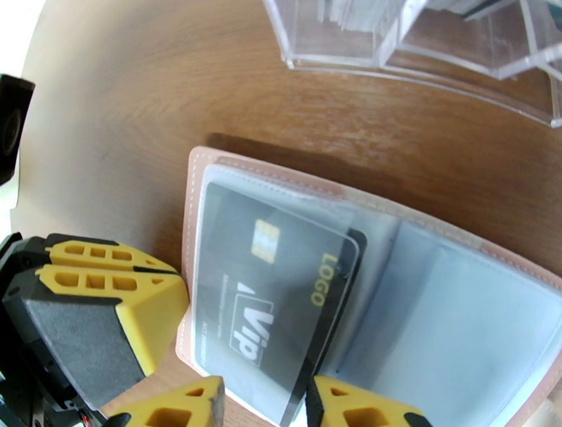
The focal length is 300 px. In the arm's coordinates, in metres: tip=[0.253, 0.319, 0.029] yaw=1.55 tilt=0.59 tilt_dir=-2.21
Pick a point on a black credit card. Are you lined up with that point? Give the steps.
Black credit card: pixel (281, 295)
Going straight down, the gripper lands at: (289, 372)
Error right in the image ≈ -0.003 m
Error up in the image ≈ 0.029 m
Image right, in the arm's axes = (cos(yaw), sin(yaw)) = (cos(1.55), sin(1.55)) = (0.021, 1.000)
Image up, in the arm's axes = (-sin(yaw), cos(yaw)) = (-1.000, 0.021)
Move = error right × image right + error up × image up = -0.003 × (0.021, 1.000) + 0.029 × (-1.000, 0.021) = (-0.029, -0.002) m
Goal = tip + move = (0.253, 0.319) + (-0.029, -0.002) = (0.224, 0.317) m
Distance to move = √((-0.029)² + (-0.002)²) = 0.029 m
Lined up (within 0.02 m)? 0.029 ≥ 0.02, so no
